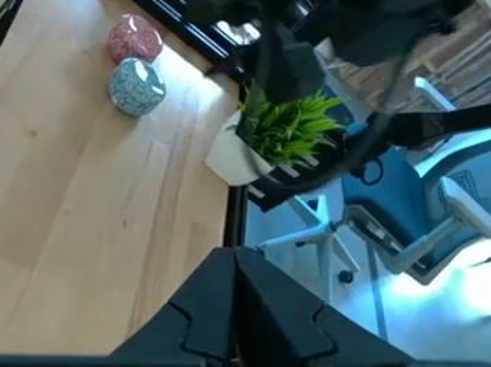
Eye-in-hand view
Q1. In the picture, would the blue-grey ball be moved right or left to get to the plant?
A1. right

Q2. Is the blue-grey ball less than 3.8 cm wide? True or false?
A2. false

